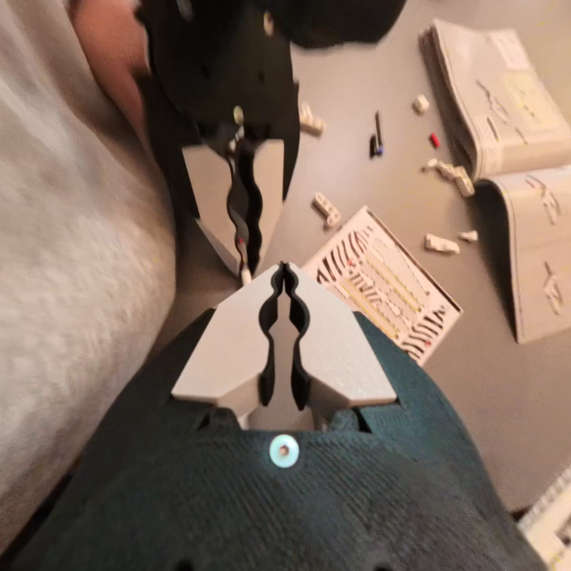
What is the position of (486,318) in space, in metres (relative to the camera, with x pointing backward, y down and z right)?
(-0.244, 0.034, 0.206)

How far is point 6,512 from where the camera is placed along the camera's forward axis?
0.298ft

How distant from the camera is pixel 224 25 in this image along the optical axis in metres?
0.108

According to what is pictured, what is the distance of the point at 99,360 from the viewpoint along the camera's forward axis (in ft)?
0.377

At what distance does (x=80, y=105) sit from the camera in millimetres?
136

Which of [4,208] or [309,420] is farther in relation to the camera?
[309,420]

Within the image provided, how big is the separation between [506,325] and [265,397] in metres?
0.290

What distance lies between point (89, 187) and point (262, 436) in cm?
15.5

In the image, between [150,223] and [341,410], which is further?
[150,223]

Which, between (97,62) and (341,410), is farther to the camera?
(97,62)

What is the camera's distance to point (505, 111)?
0.261 metres

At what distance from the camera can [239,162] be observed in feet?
0.536

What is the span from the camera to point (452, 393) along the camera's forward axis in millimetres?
228

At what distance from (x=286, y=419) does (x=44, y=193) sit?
8.26 inches

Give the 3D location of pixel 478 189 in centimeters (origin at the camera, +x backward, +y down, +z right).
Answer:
(-26.4, -10.6, 21.2)

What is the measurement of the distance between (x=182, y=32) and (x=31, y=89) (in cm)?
7.4

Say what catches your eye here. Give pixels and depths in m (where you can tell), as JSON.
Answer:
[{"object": "white sleeve", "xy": [245, 274]}, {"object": "open instruction booklet", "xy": [494, 123], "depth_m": 0.254}]

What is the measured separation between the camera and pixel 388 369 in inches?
2.81
